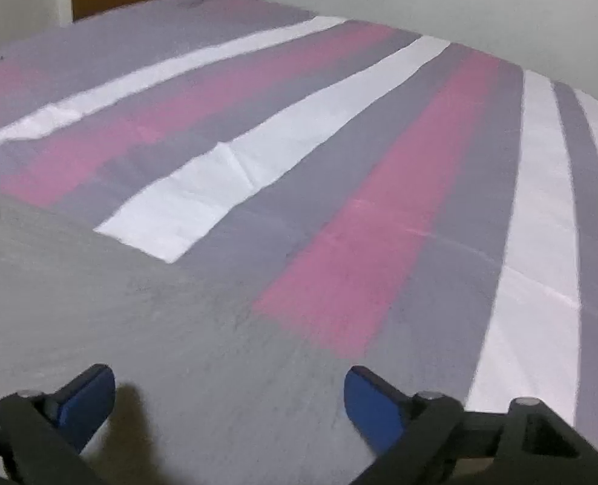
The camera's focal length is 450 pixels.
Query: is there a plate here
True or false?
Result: False.
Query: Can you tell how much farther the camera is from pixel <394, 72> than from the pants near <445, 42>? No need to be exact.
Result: I can't find the pants in this picture.
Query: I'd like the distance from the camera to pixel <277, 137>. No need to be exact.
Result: 36 cm.
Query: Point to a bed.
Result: <364, 231>
